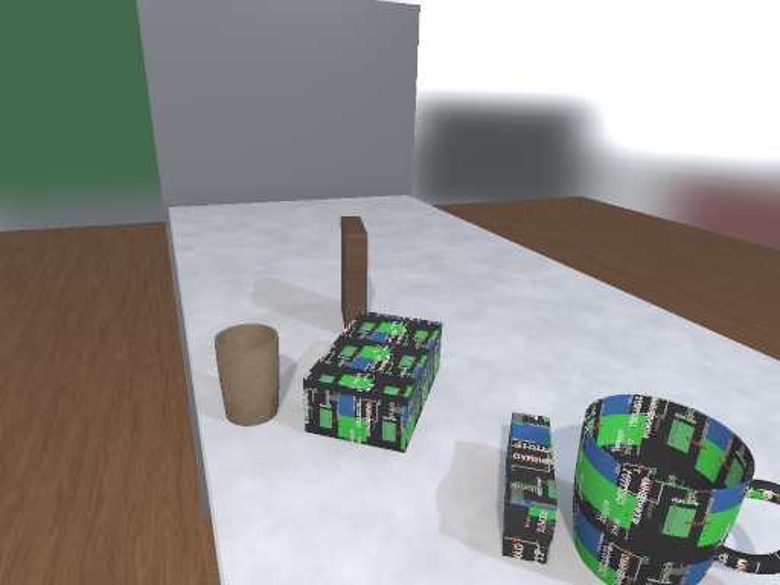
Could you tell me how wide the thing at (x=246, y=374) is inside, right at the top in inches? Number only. 2
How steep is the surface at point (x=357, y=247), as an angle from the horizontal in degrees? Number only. 90
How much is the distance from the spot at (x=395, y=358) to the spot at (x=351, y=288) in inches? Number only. 6
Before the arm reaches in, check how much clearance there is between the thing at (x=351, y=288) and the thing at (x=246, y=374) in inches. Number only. 5
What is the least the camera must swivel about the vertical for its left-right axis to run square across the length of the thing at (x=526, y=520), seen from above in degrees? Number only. 13
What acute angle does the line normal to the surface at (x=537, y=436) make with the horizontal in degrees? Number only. 90
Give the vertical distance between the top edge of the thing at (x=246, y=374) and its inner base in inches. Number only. 3
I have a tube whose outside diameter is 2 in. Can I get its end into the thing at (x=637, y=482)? Yes
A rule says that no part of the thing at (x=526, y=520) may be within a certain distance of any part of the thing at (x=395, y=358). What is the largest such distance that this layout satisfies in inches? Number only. 3
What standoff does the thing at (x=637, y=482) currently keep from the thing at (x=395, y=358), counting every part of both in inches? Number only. 5
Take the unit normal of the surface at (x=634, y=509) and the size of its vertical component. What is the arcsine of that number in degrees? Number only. 2
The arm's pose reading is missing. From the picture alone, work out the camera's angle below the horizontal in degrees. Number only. 21
